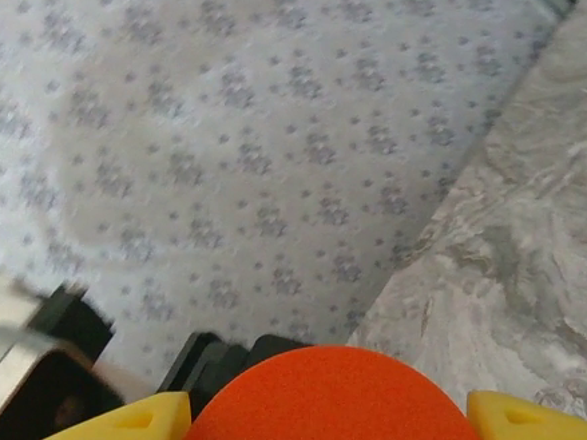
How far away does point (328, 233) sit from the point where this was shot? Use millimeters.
723 mm.
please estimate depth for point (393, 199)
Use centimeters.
73.0 cm.
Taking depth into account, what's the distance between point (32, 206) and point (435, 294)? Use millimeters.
485 mm.
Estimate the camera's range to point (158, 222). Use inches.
26.5 in.
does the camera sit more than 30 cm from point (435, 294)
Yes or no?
Yes.
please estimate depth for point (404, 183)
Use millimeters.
728 mm.
